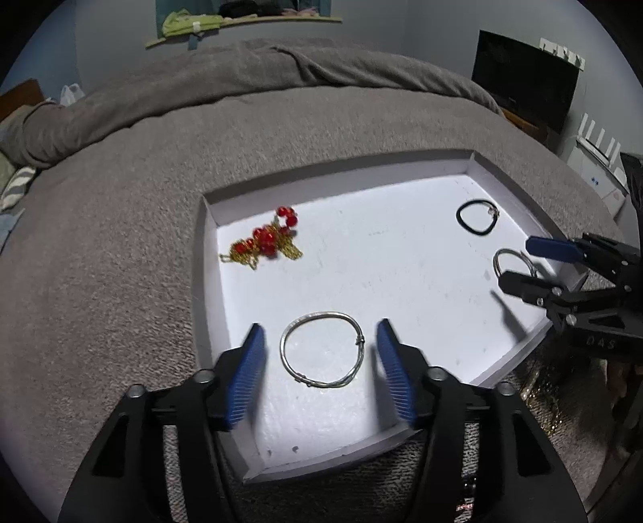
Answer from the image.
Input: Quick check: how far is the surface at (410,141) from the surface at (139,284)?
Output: 36 centimeters.
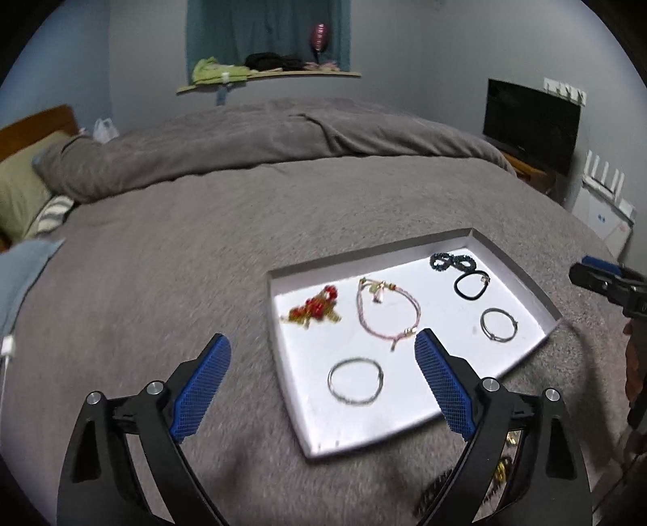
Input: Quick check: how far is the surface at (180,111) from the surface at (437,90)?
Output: 228 centimeters.
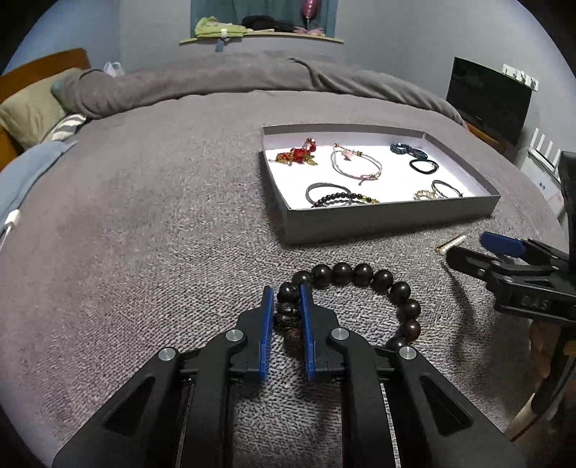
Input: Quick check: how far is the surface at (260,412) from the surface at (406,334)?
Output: 9 centimeters.
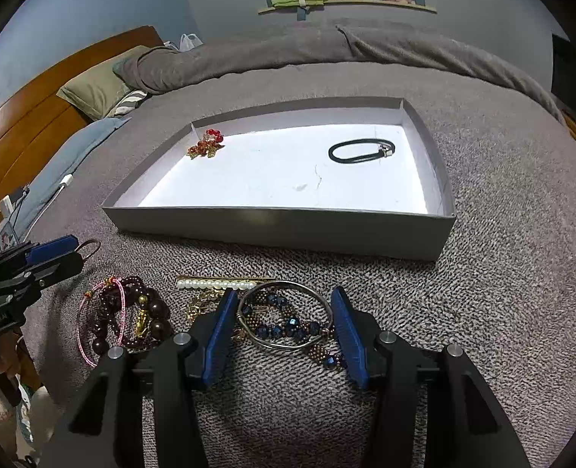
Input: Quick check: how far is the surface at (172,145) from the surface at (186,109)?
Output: 30 centimeters.
